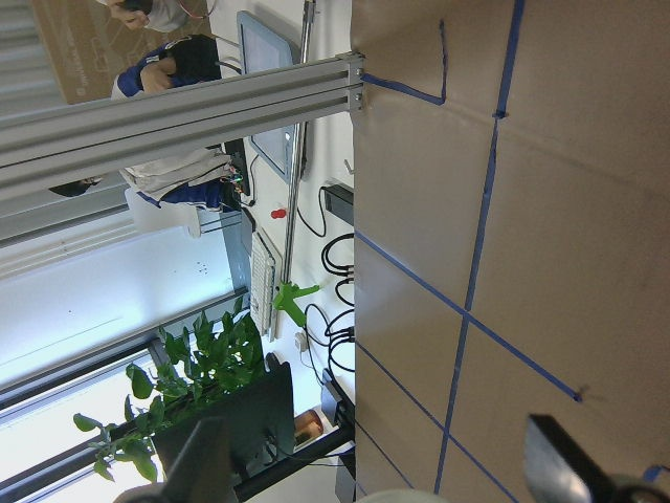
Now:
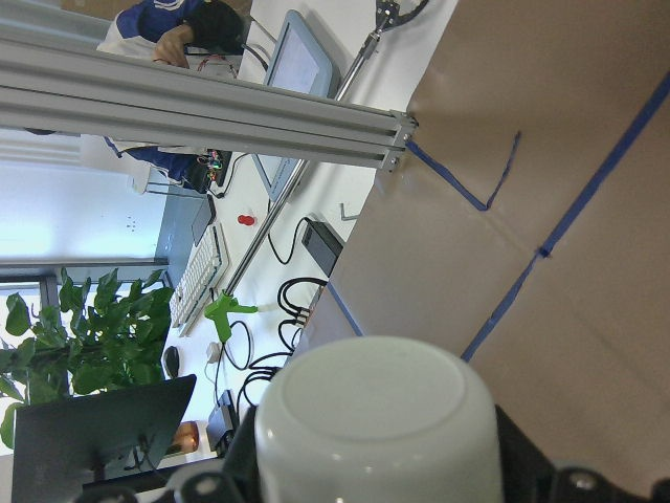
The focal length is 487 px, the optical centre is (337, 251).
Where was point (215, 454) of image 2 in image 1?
[337, 427]
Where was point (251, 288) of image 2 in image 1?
[307, 271]
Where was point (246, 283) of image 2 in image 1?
[300, 267]
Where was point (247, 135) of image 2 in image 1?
[219, 126]
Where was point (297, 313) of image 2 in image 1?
[346, 272]
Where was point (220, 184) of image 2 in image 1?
[248, 194]
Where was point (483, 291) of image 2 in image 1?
[470, 173]
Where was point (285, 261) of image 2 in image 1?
[322, 234]
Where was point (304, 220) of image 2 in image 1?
[321, 190]
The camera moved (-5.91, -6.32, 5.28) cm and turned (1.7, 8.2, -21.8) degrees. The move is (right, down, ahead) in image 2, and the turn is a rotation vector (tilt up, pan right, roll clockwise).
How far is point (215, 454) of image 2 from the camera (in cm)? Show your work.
Same point in image 1: (337, 427)
Lens distortion: small
Corrected for the turn = (337, 427) rotated by (-1.7, -8.2, 21.8) degrees = (197, 421)
Parallax in y = 421 − 454 = -33 px
Pixels from centre = 421 − 251 = 170 px
Depth = (focal length × move down − pixels from centre × move ahead) / parallax = (487 × (-6.32) − 170 × 5.28) / (-33) = (-3077.84 − 897.6) / (-33) = -3975.44 / (-33) = 120.5 cm
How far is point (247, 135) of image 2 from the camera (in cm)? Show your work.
Same point in image 1: (219, 126)
Lens distortion: small
Corrected for the turn = (219, 126) rotated by (-1.7, -8.2, 21.8) degrees = (200, 87)
Parallax in y = 87 − 135 = -48 px
Pixels from centre = 87 − 251 = -164 px
Depth = (focal length × move down − pixels from centre × move ahead) / parallax = (487 × (-6.32) − (-164) × 5.28) / (-48) = (-3077.84 − (-865.92)) / (-48) = -2211.92 / (-48) = 46.1 cm
